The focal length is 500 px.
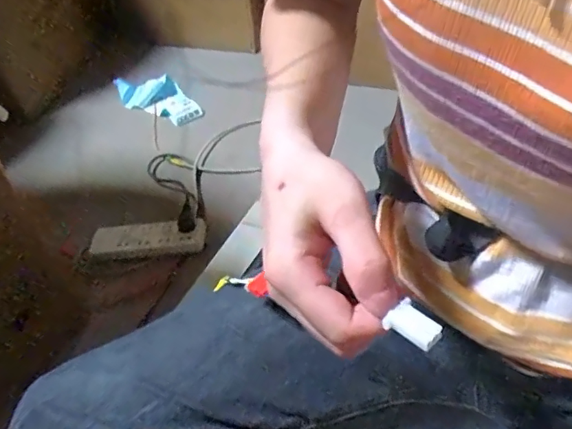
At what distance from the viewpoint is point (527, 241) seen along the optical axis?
0.294m

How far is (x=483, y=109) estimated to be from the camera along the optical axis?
0.789 feet

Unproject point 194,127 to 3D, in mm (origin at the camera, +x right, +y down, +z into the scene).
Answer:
(-249, -237, 1354)

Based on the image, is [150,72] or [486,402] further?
[150,72]

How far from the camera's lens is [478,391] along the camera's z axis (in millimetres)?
392

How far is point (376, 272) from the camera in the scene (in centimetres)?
20.3

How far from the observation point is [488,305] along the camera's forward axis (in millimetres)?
340

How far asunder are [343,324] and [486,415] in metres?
0.248

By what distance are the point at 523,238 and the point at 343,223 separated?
0.140 metres

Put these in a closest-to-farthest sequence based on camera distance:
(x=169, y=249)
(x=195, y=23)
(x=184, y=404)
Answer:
1. (x=184, y=404)
2. (x=169, y=249)
3. (x=195, y=23)

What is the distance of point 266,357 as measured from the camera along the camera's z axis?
0.404 meters

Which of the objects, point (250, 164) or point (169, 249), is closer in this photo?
point (169, 249)

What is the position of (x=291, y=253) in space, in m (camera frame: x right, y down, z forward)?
(0.002, 0.017, 0.212)

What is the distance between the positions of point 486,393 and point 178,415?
23.2 centimetres

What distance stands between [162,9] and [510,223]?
153.9 centimetres

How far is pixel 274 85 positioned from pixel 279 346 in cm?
21.2

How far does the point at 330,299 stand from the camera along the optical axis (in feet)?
0.682

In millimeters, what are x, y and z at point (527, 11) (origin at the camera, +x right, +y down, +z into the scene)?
(98, -83, 209)

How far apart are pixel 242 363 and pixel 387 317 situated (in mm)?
224

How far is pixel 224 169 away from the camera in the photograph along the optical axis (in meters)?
1.207

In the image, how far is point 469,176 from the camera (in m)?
0.284

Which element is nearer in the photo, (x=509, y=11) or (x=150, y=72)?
(x=509, y=11)

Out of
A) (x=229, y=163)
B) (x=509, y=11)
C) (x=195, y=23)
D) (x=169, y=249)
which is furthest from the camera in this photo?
(x=195, y=23)
